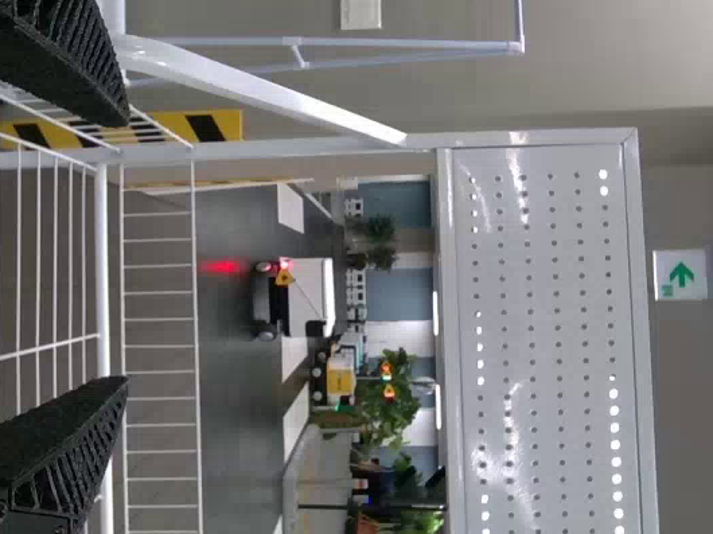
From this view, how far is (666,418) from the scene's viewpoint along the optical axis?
94.35 inches

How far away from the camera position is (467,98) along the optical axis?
150.5cm

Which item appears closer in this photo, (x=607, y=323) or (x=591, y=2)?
(x=607, y=323)

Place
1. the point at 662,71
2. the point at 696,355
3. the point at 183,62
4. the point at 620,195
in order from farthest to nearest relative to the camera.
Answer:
the point at 696,355 → the point at 662,71 → the point at 620,195 → the point at 183,62

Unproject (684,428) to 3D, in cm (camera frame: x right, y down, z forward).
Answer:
(143.5, 70.8, 237.7)

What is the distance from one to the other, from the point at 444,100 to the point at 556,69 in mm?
325

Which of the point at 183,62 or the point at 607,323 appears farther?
the point at 607,323

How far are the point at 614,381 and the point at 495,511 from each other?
0.167 metres

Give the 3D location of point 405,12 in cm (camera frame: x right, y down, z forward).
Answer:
(14.3, -74.2, 151.8)

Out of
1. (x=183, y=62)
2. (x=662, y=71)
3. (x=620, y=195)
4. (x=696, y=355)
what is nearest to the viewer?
(x=183, y=62)

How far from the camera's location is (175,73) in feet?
0.982

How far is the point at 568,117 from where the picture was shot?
153.9 cm

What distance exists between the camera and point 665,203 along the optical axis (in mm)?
2326

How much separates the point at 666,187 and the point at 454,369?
222.9 centimetres

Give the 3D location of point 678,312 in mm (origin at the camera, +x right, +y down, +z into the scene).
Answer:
(1418, 201, 2375)

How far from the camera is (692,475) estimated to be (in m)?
2.374

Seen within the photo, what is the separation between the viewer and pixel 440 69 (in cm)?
151.1

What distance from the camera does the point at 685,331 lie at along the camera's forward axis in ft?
7.776

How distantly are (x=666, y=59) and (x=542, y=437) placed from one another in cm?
140.0

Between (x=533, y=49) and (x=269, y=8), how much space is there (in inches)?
30.66

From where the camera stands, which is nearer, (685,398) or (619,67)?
(619,67)

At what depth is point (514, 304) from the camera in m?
0.512

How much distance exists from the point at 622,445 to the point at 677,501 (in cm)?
237.4
